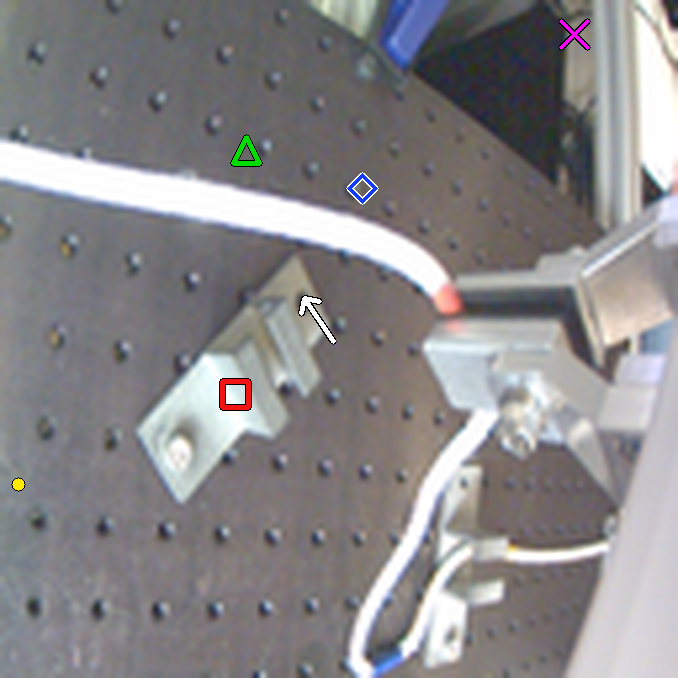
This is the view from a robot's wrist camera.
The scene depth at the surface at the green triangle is 23.0 centimetres.
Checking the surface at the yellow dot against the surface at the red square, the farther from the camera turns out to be the surface at the red square.
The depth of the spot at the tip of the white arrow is 24.9 centimetres.
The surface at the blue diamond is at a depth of 26.9 centimetres.
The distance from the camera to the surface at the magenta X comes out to 119.5 centimetres.
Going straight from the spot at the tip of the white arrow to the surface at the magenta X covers 124.2 centimetres.
